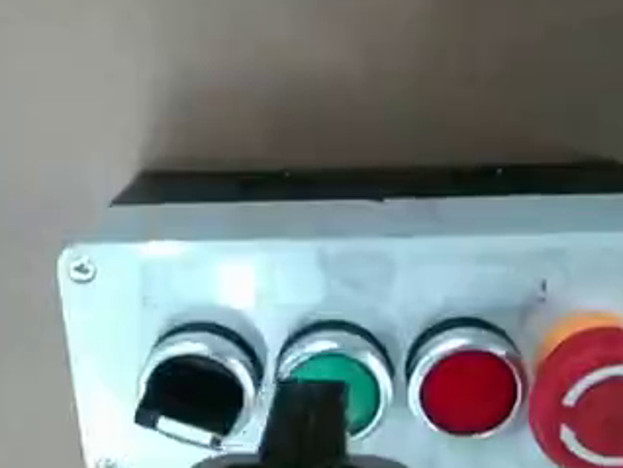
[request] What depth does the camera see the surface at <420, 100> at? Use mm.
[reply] 240 millimetres.
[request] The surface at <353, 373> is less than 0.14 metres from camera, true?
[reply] No.
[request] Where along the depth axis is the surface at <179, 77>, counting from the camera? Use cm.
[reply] 24.1 centimetres.
